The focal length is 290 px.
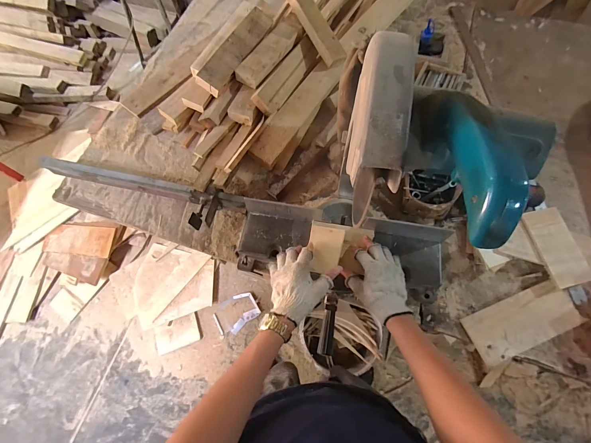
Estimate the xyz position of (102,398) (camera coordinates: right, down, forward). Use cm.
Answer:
(-80.7, 73.9, 122.8)

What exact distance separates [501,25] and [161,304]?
164.8 centimetres

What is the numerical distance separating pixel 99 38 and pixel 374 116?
2.125 m

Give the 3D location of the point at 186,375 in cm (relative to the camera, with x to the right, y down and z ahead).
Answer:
(-46.7, 66.0, 126.0)

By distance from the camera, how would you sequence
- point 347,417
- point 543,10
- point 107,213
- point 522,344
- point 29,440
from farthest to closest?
1. point 543,10
2. point 29,440
3. point 107,213
4. point 522,344
5. point 347,417

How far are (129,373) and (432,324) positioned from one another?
1.267 meters

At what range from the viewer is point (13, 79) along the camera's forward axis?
1.513m

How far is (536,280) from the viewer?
2.102 ft

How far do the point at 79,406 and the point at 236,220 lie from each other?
1.177 m

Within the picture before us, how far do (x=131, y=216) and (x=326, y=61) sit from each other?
2.079 ft

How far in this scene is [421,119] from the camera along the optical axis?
0.362 metres

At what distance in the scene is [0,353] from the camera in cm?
129.6

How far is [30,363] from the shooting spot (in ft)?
4.221

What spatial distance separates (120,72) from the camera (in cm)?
164.8

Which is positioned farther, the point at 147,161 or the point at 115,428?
the point at 115,428

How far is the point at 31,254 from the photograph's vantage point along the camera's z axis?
1376mm

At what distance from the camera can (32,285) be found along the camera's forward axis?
1342 mm

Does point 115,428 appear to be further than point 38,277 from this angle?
No

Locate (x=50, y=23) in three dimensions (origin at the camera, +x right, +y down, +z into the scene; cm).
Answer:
(-128.8, -104.4, 154.5)

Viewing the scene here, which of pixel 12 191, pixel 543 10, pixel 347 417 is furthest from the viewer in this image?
pixel 12 191

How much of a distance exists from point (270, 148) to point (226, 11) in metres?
0.643

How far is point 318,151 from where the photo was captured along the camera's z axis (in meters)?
0.732

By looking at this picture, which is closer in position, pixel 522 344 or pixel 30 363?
pixel 522 344
